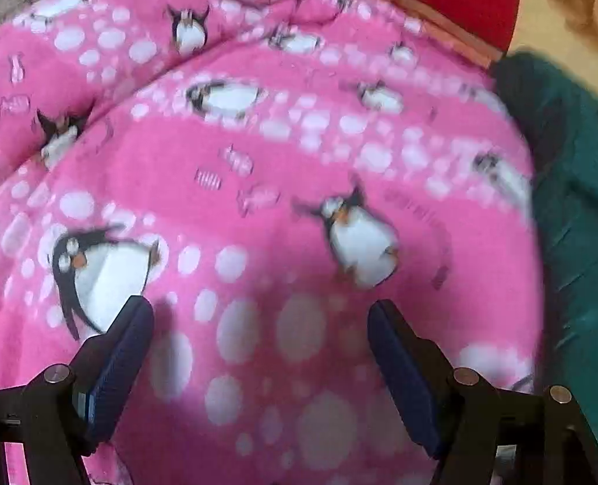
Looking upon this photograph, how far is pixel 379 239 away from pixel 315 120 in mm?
98

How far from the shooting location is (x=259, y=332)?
12.0cm

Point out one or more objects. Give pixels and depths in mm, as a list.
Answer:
- pink penguin-print blanket [216, 186]: 159 mm

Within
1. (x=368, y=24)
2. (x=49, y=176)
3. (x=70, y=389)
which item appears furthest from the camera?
(x=368, y=24)

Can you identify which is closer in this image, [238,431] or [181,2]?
[238,431]

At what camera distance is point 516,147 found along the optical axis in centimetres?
21.9

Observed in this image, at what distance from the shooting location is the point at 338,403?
0.350ft

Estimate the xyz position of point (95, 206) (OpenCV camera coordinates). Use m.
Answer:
(-0.094, -0.016, 0.146)

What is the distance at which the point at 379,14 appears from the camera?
0.338 metres

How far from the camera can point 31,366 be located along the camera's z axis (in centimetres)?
10.4

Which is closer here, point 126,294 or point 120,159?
point 126,294

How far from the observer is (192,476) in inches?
3.65

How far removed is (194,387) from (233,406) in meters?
0.015

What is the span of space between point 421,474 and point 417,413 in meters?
0.040

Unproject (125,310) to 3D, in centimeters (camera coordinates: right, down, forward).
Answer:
(-5.2, 2.1, 9.9)

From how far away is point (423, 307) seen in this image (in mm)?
127

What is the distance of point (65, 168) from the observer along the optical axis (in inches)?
6.20

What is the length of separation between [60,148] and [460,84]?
328 millimetres
